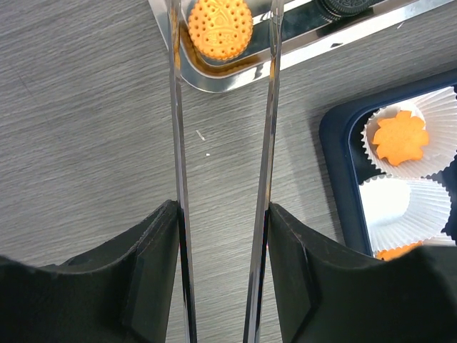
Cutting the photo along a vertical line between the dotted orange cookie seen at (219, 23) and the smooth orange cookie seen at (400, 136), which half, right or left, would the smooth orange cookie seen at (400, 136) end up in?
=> Right.
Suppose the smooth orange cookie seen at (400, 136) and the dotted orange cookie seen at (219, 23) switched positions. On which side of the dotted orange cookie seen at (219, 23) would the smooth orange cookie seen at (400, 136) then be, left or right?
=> Left.
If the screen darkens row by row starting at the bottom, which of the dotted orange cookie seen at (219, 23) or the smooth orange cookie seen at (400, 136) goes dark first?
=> The smooth orange cookie.
